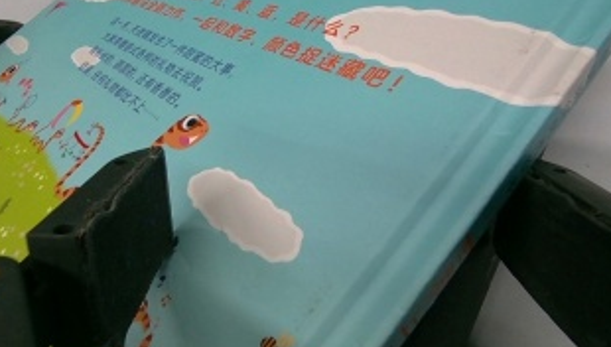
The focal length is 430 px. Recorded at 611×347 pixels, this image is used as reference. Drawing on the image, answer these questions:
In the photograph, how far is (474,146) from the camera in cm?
7.9

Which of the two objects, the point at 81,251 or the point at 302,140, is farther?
the point at 302,140

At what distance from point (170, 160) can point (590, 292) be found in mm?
94

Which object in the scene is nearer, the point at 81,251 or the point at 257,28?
the point at 81,251

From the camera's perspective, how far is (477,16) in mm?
96

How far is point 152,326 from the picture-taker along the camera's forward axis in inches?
3.31

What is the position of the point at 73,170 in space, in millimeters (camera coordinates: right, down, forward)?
(-73, -1, 133)

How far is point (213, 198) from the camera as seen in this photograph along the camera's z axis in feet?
0.316

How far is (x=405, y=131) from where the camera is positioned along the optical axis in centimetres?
8.7

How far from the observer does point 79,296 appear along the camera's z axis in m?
0.064

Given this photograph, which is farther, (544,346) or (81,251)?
(544,346)

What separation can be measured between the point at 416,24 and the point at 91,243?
0.084 meters

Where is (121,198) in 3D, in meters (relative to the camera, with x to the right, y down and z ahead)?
(-0.031, 0.004, 0.072)

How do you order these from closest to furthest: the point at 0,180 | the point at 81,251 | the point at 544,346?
1. the point at 81,251
2. the point at 544,346
3. the point at 0,180

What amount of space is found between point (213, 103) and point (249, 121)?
19 millimetres

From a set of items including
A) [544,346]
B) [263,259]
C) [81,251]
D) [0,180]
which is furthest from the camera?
[0,180]

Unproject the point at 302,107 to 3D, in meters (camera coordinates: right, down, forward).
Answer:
(-0.001, -0.016, 0.101)

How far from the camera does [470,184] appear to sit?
76mm

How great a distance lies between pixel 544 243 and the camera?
7.9 centimetres

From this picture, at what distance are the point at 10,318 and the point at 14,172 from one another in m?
0.124

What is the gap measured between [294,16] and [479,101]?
0.070 m

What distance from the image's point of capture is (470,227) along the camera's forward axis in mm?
72
